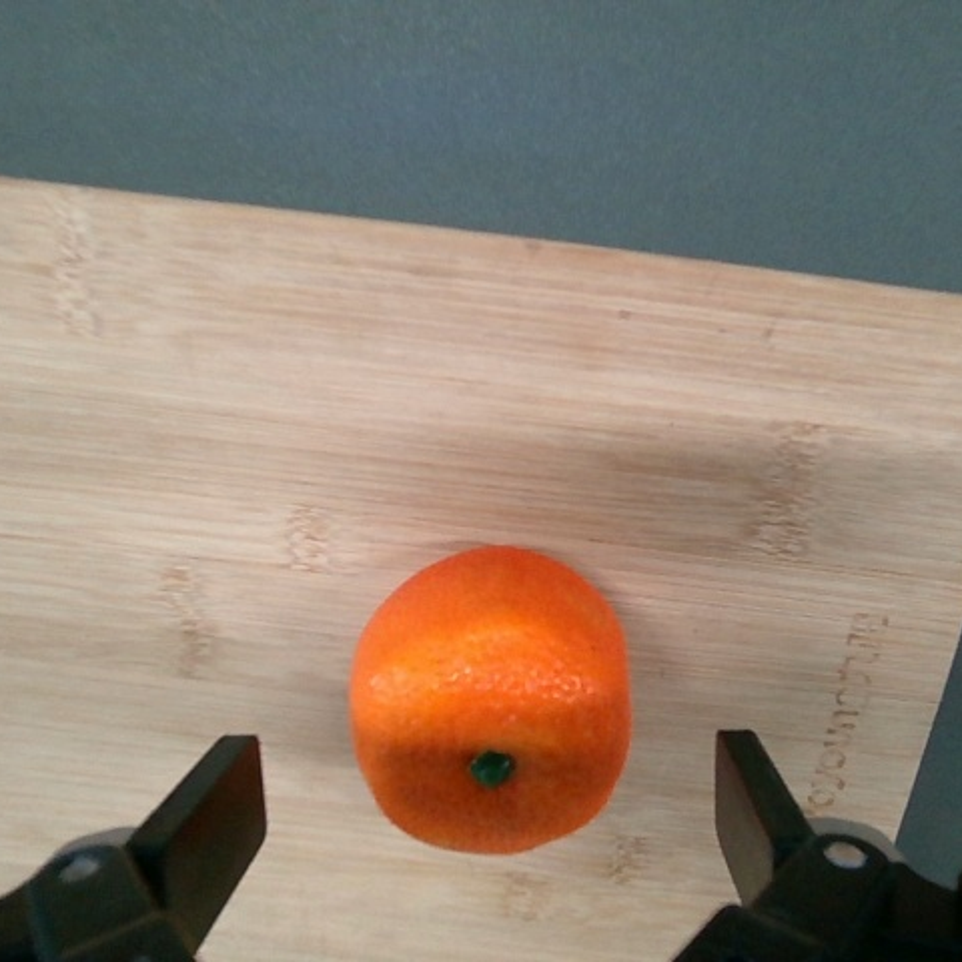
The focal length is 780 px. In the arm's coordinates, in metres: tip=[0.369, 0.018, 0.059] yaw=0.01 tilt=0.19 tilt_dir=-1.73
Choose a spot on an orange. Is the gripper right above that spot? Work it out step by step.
Orange: at (488, 686)
Going straight down, the gripper lands at: (493, 776)
Gap right in the picture ~ -0.001 m
Gap up in the picture ~ 0.020 m
Picture right, in the arm's axes = (cos(yaw), sin(yaw)) = (cos(0.01), sin(0.01)) = (1.000, 0.010)
Picture up, in the arm's axes = (-sin(yaw), cos(yaw)) = (-0.010, 1.000)
Move = gap right * picture right + gap up * picture up = -0.001 * (1.000, 0.010) + 0.020 * (-0.010, 1.000) = (-0.001, 0.020) m
Goal = tip + move = (0.369, 0.018) + (-0.001, 0.020) = (0.368, 0.038) m
Distance to move = sqrt((-0.001)**2 + 0.020**2) = 0.02002 m
Lined up (within 0.02 m)? 0.02002 >= 0.02, so no
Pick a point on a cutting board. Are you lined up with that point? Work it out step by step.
Cutting board: at (189, 425)
Going straight down, the gripper lands at: (493, 776)
Gap right in the picture ~ -0.080 m
Gap up in the picture ~ 0.068 m
Picture right, in the arm's axes = (cos(yaw), sin(yaw)) = (cos(0.01), sin(0.01)) = (1.000, 0.010)
Picture up, in the arm's axes = (-sin(yaw), cos(yaw)) = (-0.010, 1.000)
Move = gap right * picture right + gap up * picture up = -0.080 * (1.000, 0.010) + 0.068 * (-0.010, 1.000) = (-0.081, 0.067) m
Goal = tip + move = (0.369, 0.018) + (-0.081, 0.067) = (0.288, 0.085) m
Distance to move = sqrt((-0.081)**2 + 0.067**2) = 0.105 m
Lined up (within 0.02 m)? 0.105 >= 0.02, so no
